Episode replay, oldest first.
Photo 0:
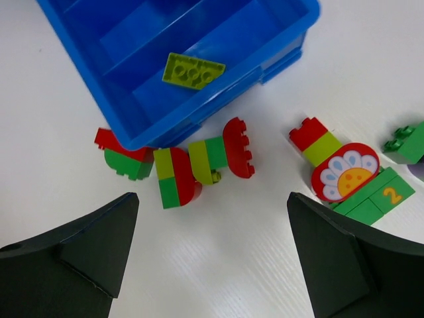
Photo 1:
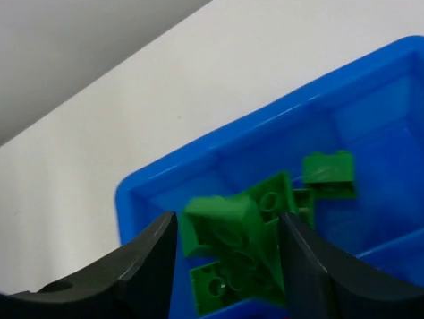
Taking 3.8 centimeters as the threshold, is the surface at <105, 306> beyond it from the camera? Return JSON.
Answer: {"answer": true}
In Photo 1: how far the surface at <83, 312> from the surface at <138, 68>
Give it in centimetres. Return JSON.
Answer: {"answer_cm": 37.4}
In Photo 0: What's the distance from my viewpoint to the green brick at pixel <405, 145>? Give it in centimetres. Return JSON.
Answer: {"answer_cm": 23.3}
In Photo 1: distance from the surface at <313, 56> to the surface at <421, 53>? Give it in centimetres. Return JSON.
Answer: {"answer_cm": 13.6}
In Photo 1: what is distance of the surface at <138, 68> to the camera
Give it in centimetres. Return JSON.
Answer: {"answer_cm": 40.2}
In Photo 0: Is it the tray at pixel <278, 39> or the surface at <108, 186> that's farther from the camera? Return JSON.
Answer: {"answer": "surface at <108, 186>"}
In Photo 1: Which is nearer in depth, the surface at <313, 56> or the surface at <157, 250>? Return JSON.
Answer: {"answer": "surface at <157, 250>"}
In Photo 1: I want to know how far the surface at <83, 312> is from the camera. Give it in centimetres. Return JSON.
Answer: {"answer_cm": 5.5}
